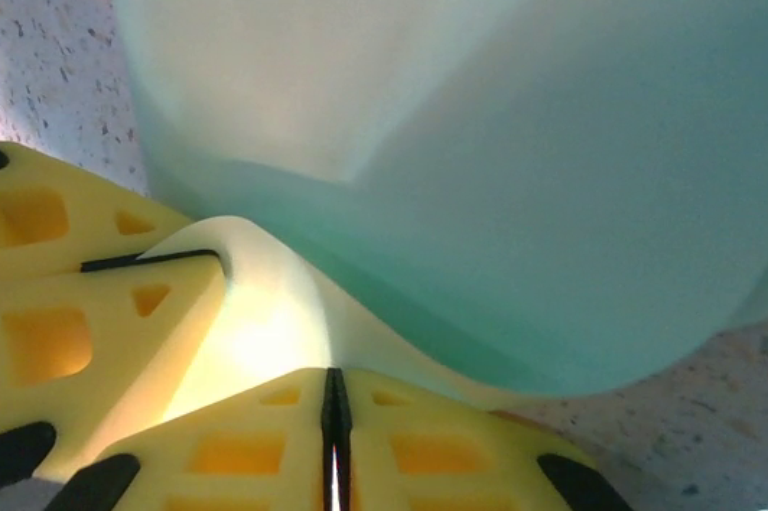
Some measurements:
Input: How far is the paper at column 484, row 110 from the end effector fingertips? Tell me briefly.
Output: 56 mm.
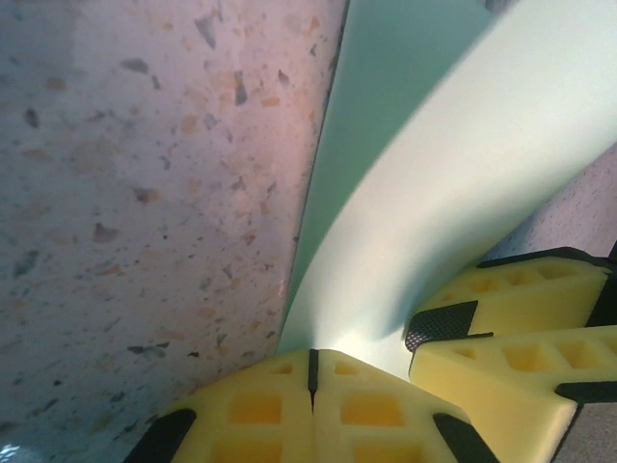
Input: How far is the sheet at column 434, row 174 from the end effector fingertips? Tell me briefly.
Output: 60 mm.
